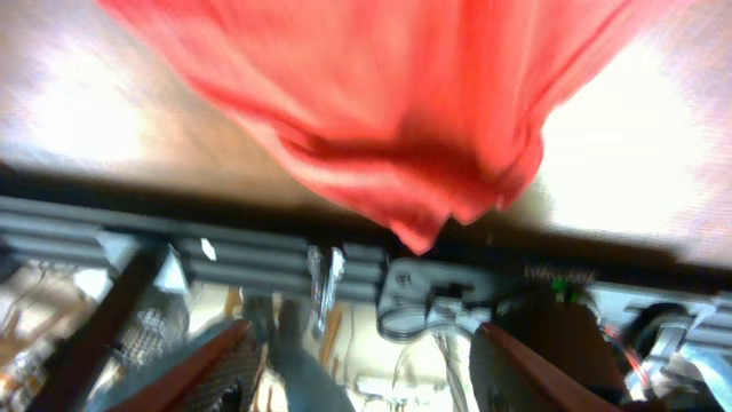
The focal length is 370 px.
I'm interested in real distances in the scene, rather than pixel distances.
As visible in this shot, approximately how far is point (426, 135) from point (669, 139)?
0.398 ft

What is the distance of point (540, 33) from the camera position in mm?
154

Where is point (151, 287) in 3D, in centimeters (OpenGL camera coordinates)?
(-12.6, -5.0, -22.0)

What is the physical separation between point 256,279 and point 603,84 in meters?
0.223

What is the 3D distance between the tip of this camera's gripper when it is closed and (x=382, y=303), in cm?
14.9

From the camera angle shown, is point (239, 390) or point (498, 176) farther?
point (498, 176)

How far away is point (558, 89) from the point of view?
16.8 centimetres

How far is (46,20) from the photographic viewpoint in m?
0.165

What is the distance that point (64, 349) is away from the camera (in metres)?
0.171

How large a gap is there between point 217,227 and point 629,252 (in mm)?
258

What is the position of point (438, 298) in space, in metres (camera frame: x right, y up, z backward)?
(0.047, -0.058, -0.230)

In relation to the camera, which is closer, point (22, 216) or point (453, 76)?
point (453, 76)

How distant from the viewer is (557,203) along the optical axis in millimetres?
214

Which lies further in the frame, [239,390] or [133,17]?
[133,17]

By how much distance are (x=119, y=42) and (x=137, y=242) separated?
11.3cm

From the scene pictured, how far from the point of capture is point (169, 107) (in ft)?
0.621

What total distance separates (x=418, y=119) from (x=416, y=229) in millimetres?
59

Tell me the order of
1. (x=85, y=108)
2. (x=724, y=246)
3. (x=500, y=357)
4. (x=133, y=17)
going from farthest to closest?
(x=724, y=246) → (x=85, y=108) → (x=133, y=17) → (x=500, y=357)

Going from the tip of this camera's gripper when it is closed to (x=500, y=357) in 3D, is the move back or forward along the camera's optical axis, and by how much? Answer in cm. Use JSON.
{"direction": "back", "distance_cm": 1.9}

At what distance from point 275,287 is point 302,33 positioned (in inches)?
6.36

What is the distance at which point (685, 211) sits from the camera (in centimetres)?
21.1

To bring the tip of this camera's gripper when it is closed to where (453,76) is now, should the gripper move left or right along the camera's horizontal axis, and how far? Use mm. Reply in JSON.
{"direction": "right", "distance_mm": 41}

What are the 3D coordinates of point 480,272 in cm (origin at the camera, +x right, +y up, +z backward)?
(7.0, -4.0, -22.1)

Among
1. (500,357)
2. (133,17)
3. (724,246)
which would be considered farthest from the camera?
(724,246)

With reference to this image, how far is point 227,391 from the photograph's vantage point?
77mm

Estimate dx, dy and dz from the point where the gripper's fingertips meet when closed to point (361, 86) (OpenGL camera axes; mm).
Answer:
(0, 90, -79)

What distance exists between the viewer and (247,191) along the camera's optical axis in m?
0.223
